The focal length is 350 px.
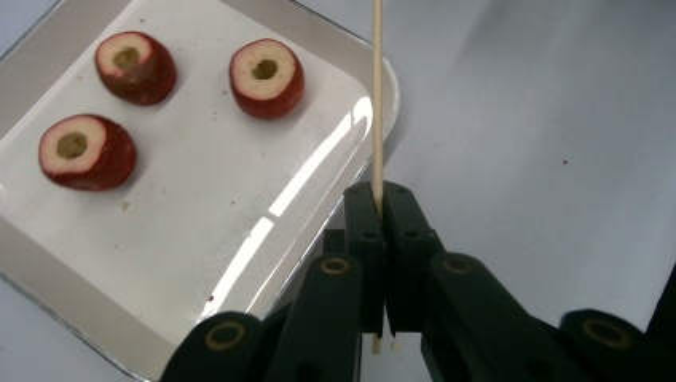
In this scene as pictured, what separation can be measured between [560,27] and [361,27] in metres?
0.096

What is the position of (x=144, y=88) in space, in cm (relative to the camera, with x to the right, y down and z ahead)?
(-8.0, -4.3, 14.2)

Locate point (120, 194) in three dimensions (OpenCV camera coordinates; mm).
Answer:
(-92, 2, 145)

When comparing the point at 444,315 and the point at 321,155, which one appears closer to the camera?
the point at 444,315

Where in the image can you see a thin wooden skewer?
[378, 96]

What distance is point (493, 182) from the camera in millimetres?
147

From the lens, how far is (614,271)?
13.8cm

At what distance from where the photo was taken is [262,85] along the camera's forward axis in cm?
13.4

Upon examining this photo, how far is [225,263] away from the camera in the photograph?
0.454 feet

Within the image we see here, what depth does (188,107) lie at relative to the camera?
154 mm

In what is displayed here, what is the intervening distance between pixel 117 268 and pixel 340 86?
12.0 centimetres

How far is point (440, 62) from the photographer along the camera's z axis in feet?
0.528

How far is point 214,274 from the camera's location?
0.451 ft

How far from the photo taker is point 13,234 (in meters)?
0.140

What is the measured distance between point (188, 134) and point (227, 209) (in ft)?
0.126

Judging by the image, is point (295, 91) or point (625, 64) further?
point (625, 64)

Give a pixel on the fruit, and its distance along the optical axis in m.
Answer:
[265,77], 0.137 m

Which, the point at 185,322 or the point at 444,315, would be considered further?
the point at 185,322

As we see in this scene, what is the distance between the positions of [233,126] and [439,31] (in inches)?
4.20
